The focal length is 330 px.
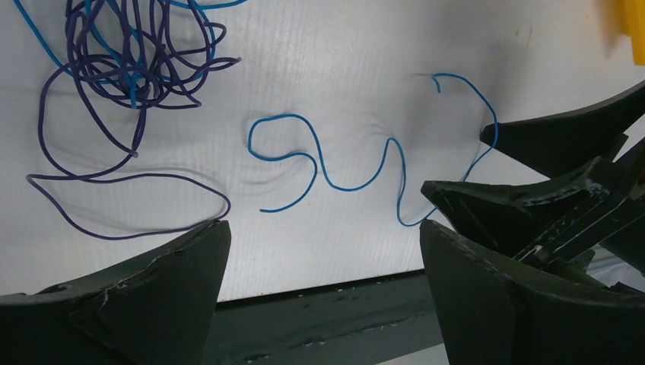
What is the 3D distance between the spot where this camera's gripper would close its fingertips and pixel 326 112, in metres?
0.099

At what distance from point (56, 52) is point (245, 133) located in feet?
0.318

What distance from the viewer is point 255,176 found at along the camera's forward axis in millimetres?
221

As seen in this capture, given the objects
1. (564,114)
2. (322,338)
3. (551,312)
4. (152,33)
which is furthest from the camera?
(322,338)

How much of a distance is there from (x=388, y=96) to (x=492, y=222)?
111 mm

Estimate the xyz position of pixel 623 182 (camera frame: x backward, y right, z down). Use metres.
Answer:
(-0.138, 0.127, -0.001)

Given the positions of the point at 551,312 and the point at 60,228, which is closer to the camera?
the point at 551,312

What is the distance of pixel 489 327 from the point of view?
0.278ft

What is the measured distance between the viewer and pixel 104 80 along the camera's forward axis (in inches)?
6.32

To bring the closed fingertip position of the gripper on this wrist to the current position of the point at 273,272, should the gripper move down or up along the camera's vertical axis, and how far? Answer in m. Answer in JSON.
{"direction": "down", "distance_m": 0.052}

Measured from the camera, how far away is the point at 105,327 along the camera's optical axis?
6.7 cm

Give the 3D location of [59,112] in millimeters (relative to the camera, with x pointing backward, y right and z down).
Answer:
(-161, -132, -36)

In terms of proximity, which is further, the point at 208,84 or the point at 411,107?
the point at 411,107

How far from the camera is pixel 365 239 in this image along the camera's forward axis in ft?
0.956

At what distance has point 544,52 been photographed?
0.936ft

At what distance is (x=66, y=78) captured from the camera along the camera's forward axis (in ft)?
0.516

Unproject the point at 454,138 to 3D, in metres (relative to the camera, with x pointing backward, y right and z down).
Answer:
(-0.284, 0.112, -0.040)

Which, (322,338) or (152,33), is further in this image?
(322,338)

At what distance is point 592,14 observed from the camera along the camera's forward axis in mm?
291

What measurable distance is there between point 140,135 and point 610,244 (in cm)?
26.9

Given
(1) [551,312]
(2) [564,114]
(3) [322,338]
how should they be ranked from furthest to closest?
(3) [322,338]
(2) [564,114]
(1) [551,312]

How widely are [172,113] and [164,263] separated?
0.118 m

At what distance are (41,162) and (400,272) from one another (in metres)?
0.295

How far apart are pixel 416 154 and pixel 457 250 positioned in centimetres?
17.7

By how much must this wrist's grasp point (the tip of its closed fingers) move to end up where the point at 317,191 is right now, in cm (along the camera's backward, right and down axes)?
(-9.8, -0.4, -1.3)

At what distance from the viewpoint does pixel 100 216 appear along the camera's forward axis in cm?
19.0

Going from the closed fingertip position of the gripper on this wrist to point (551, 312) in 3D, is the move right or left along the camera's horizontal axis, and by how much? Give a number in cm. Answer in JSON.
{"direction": "right", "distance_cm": 4.4}
